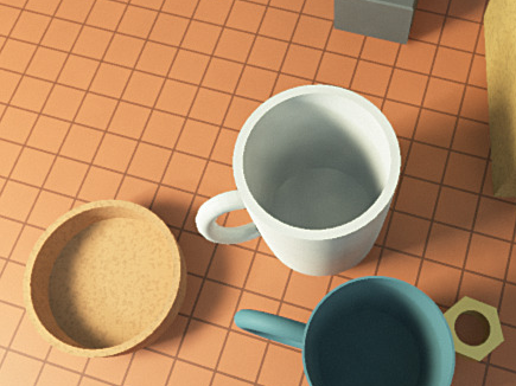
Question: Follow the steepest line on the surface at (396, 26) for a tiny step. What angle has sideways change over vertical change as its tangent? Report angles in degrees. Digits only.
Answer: 0

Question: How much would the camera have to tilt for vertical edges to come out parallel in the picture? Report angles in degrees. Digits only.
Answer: 70

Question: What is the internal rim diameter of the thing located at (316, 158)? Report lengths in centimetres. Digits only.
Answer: 7

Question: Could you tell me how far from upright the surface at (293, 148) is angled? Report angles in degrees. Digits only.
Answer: 2

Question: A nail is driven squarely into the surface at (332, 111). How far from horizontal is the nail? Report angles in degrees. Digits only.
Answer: 1

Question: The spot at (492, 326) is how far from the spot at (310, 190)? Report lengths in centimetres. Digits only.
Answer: 14

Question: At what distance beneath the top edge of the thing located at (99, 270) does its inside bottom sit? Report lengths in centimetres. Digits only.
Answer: 2

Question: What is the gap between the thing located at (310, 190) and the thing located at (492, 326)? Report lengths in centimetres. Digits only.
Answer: 6

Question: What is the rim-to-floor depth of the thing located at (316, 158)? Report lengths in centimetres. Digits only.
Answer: 10

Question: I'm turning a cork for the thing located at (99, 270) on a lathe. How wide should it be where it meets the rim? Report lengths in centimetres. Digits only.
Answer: 9

